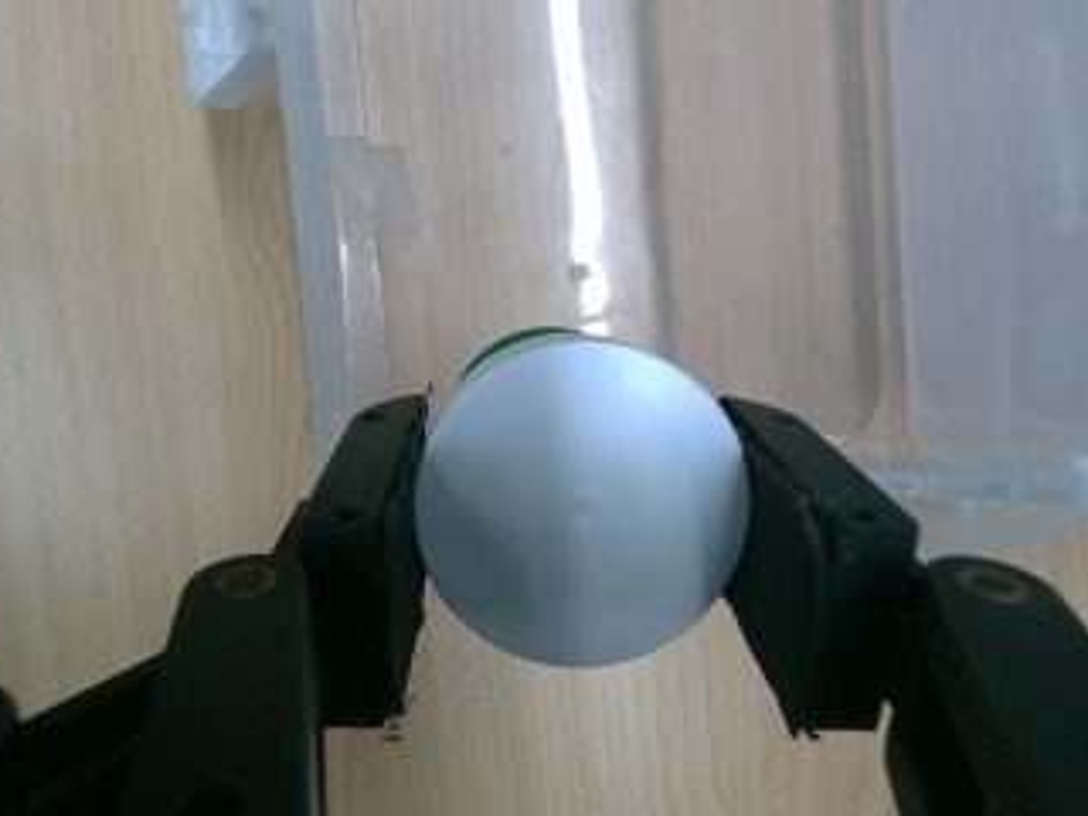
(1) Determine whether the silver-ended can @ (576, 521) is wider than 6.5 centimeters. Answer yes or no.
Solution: no
